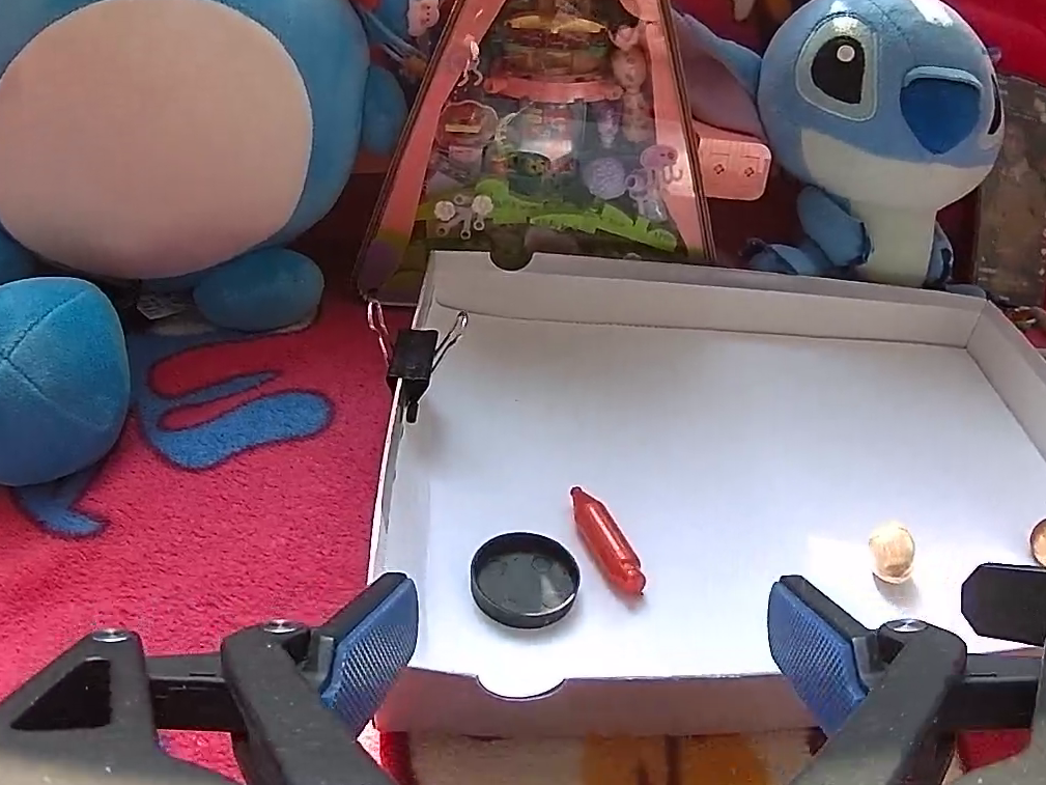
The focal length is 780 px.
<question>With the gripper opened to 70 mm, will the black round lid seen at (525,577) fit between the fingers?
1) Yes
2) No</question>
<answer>1) Yes</answer>
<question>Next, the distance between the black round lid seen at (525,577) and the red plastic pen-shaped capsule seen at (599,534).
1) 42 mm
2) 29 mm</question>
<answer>2) 29 mm</answer>
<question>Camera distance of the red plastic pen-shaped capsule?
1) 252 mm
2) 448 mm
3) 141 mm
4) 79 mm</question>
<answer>1) 252 mm</answer>
